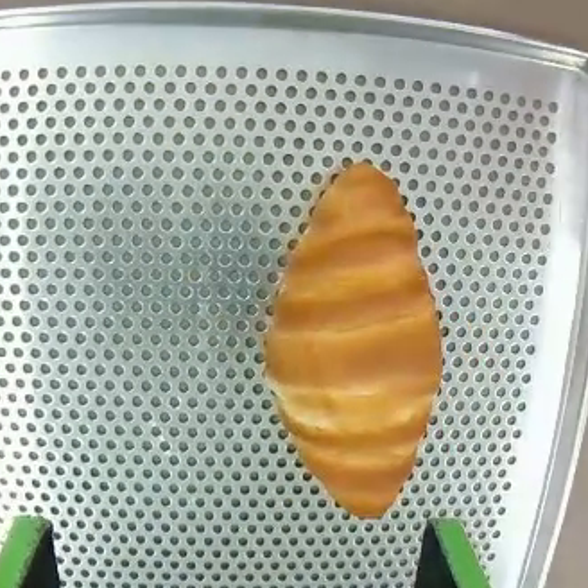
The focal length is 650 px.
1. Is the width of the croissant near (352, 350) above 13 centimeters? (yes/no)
no
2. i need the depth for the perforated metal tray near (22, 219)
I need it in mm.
260 millimeters
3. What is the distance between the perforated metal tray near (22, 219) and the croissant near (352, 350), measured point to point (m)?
0.145 meters
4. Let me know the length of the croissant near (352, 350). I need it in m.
0.117 meters
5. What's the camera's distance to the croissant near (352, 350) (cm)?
23.3 centimeters
